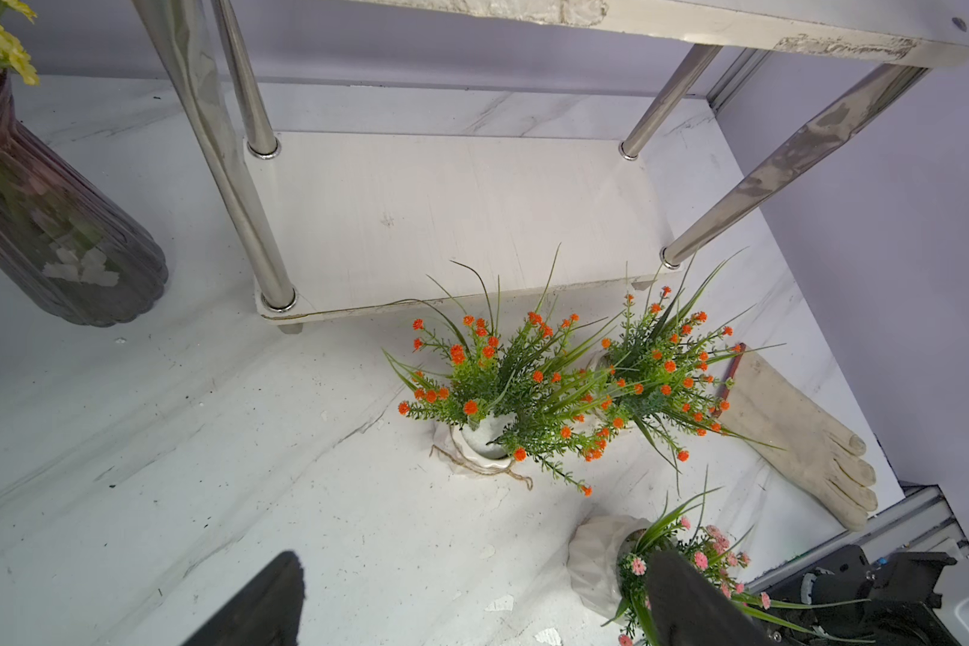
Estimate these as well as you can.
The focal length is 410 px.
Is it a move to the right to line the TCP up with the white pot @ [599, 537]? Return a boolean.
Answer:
true
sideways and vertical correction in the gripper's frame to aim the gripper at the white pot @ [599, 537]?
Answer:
right by 11.1 cm, down by 24.4 cm
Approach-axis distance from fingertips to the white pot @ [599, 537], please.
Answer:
20.8 cm
